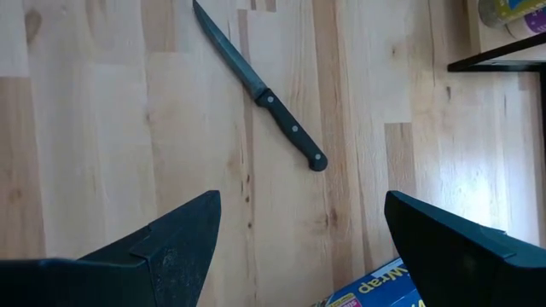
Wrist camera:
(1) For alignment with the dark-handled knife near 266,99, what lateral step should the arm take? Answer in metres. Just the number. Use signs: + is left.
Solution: 0.022
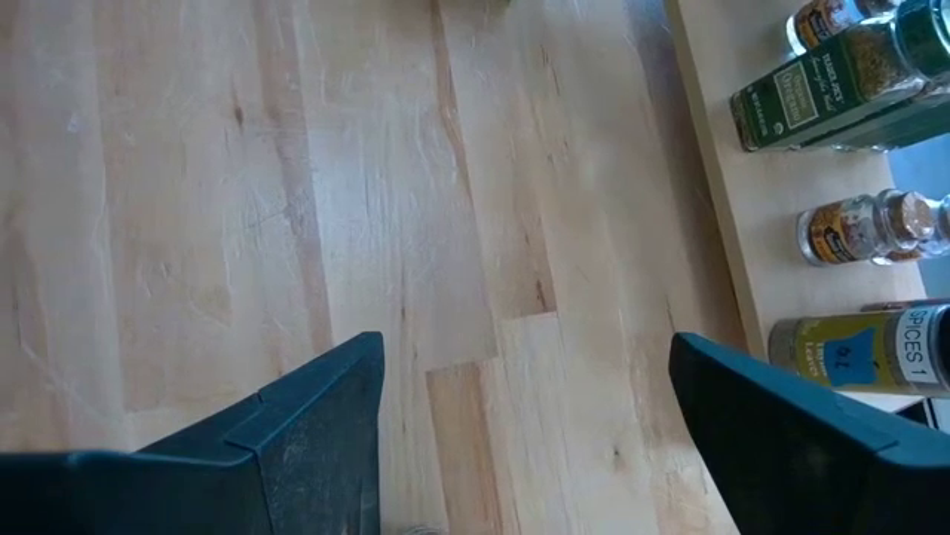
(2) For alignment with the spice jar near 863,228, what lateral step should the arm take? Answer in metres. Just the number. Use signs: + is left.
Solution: -0.222
